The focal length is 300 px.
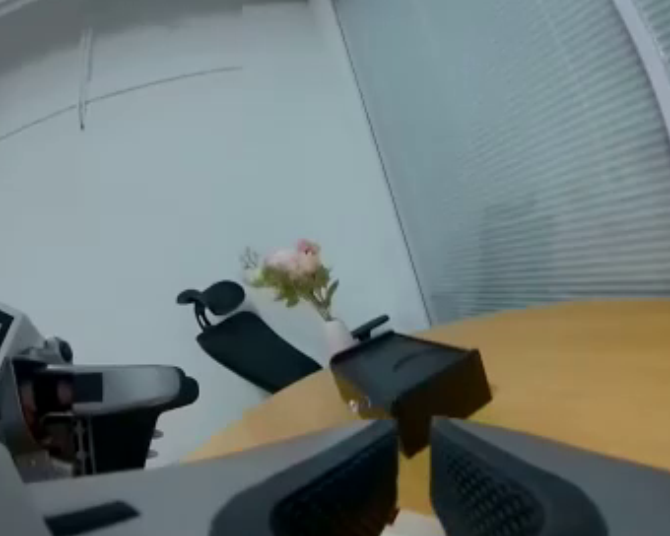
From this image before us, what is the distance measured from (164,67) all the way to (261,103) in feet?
1.914

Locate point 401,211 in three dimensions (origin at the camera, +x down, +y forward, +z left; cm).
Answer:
(-25.8, 131.7, -29.4)

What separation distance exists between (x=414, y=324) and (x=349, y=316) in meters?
0.327

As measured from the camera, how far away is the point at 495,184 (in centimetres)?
74.6

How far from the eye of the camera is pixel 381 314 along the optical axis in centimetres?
151.2

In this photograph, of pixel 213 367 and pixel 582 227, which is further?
pixel 213 367

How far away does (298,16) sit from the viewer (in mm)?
1562

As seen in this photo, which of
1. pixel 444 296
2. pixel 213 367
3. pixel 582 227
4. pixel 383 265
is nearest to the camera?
pixel 582 227

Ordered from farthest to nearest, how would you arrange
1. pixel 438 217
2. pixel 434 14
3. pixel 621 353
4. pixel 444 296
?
1. pixel 444 296
2. pixel 438 217
3. pixel 434 14
4. pixel 621 353

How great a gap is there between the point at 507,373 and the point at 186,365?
1363 mm

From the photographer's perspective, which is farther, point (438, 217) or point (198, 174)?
point (198, 174)

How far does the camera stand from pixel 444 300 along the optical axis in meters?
1.184

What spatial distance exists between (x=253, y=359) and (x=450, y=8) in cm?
133.5

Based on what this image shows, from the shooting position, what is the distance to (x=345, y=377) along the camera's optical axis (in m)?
0.431

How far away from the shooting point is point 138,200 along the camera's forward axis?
132.5 centimetres

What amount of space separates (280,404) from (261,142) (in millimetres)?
1271

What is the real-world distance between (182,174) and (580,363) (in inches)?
63.56

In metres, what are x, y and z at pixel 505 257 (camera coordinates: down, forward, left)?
(-0.035, 0.788, -0.503)

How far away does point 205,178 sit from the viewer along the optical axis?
4.580 ft

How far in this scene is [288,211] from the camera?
1.462 meters

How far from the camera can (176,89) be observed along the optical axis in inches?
54.74

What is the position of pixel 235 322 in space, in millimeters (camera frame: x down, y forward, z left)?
(227, 1274, 428)

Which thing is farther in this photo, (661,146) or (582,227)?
(582,227)
